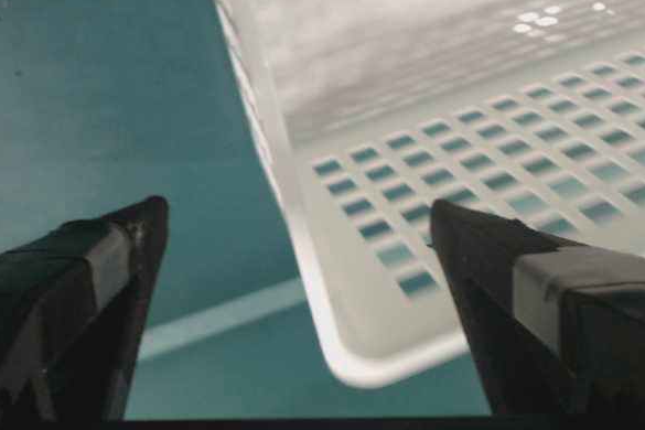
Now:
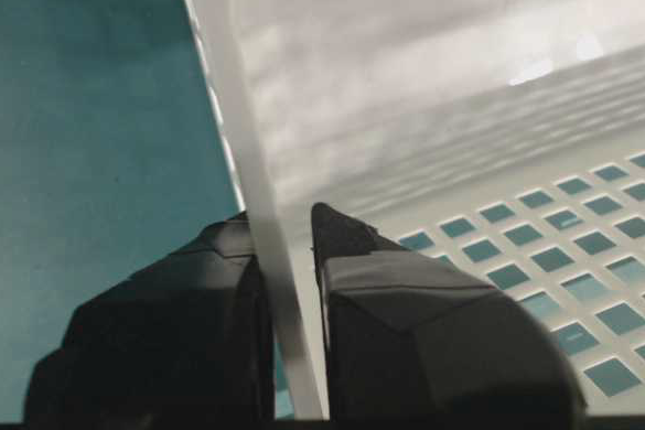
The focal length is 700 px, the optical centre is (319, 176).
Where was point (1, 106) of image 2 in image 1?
[79, 18]
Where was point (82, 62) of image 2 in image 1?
out of view
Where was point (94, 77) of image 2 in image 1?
out of view
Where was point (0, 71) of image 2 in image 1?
out of view
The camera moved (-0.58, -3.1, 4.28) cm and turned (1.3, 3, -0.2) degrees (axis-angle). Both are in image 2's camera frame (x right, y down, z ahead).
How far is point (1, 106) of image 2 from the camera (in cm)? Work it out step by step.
In image 1: (79, 18)
Lens distortion: small
With the camera's turn undone = (79, 18) rotated by (-1.3, -3, 0.2) degrees = (39, 31)
Parallax in y = 31 − 106 = -75 px
Pixels from centre = 31 − 176 = -145 px
Depth = (focal length × move down − pixels from centre × move ahead) / parallax = (700 × (-3.1) − (-145) × 4.28) / (-75) = (-2170 − (-620.6)) / (-75) = -1549.4 / (-75) = 20.7 cm
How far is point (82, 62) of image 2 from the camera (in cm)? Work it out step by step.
In image 1: out of view, so can't triangulate
Depth by eye ≈ 20.7 cm
